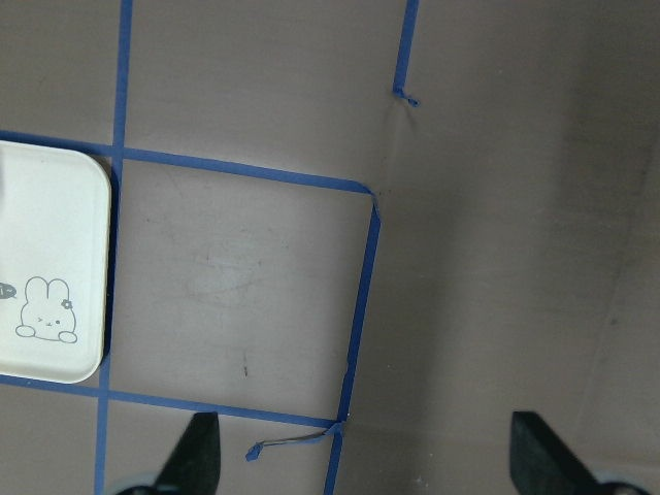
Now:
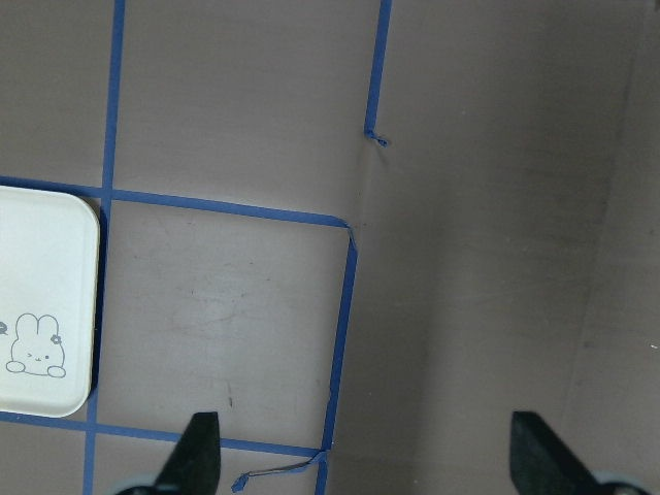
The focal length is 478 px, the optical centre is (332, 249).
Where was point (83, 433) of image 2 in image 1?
[95, 399]
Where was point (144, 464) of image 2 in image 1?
[158, 433]
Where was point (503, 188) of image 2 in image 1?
[538, 155]
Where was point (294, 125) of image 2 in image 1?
[317, 82]
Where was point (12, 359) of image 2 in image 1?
[22, 323]
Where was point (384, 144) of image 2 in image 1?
[414, 105]
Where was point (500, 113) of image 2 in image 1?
[539, 75]
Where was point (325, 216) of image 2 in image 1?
[348, 181]
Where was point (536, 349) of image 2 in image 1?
[562, 324]
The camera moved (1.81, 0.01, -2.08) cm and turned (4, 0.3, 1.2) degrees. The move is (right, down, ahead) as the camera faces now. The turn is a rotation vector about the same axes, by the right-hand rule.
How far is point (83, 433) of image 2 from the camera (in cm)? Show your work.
Match in image 1: (95, 399)
Lens distortion: small
Without the rotation = (95, 399) rotated by (-4, -0.3, -1.2) degrees = (89, 442)
Disparity in y = 442 − 433 = 9 px, too small to triangulate
Estimated depth ≈ 48.7 cm
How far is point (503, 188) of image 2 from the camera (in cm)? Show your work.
Match in image 1: (538, 155)
Lens distortion: small
Without the rotation = (538, 155) rotated by (-4, -0.3, -1.2) degrees = (531, 185)
Disparity in x = 531 − 503 = 28 px
Pixels from centre = 531 − 332 = 199 px
Depth = (focal length × move right − pixels from centre × move ahead) ÷ disparity = (478 × 1.81 − 199 × (-2.08)) ÷ 28 = (865.18 − (-413.92)) ÷ 28 = 1279.1 ÷ 28 = 45.7 cm
